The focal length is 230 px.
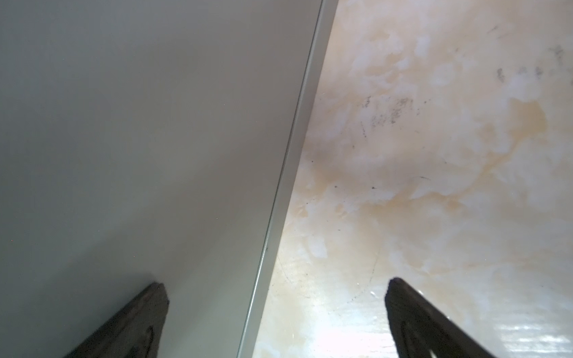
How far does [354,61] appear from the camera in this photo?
0.527 ft

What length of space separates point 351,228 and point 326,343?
7.8cm

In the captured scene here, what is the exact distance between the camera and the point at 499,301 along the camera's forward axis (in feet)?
0.421

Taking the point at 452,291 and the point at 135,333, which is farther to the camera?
the point at 452,291

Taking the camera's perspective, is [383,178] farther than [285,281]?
No

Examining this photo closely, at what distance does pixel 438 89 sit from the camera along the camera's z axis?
139 millimetres

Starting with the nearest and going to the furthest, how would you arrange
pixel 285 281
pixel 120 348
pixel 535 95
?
pixel 120 348 < pixel 535 95 < pixel 285 281

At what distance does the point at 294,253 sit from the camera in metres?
0.180

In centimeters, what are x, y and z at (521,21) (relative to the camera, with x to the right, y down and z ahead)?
(12.5, -7.9, 12.3)

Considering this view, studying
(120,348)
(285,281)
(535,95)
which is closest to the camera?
(120,348)

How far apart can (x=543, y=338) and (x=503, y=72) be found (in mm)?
125

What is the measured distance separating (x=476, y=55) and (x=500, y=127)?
4.1 centimetres

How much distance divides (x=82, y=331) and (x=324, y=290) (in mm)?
136

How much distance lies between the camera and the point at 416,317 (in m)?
0.081

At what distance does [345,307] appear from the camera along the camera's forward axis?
0.534ft

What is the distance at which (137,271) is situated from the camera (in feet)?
0.276

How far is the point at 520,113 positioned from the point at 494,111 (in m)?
0.011

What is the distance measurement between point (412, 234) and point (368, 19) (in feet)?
0.456

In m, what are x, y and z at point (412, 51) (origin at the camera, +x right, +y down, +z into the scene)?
(0.080, -0.077, 0.145)

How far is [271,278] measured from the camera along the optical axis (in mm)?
188

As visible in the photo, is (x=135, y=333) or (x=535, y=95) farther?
(x=535, y=95)

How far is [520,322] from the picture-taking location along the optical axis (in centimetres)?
12.5

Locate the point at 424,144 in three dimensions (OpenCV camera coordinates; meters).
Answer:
(0.083, -0.020, 0.142)
